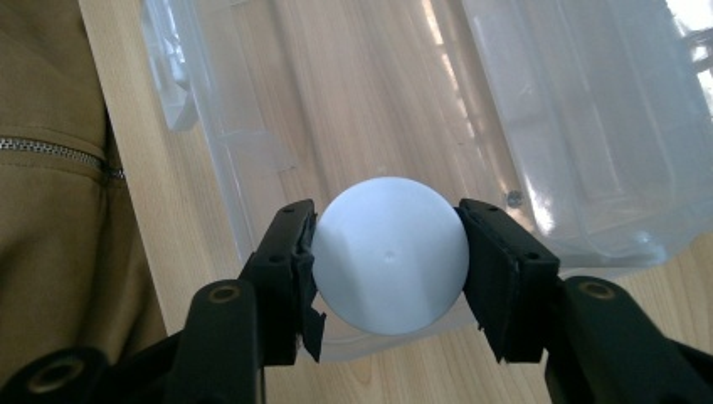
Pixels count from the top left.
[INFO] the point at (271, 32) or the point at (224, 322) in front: The point at (224, 322)
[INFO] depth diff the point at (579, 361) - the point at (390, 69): -0.196 meters
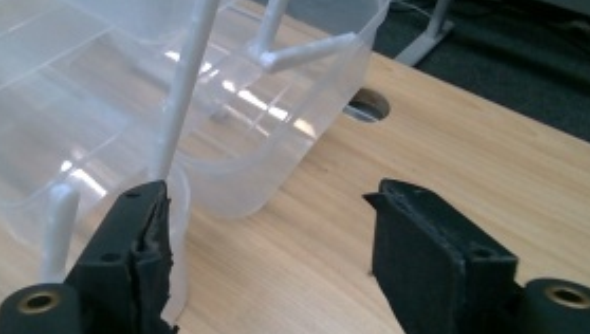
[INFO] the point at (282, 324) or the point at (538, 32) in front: The point at (282, 324)
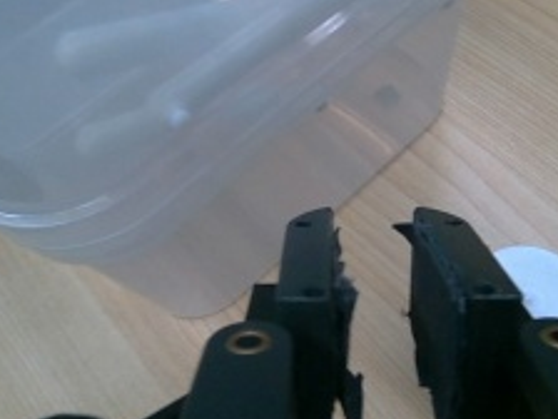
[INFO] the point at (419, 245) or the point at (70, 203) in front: The point at (419, 245)
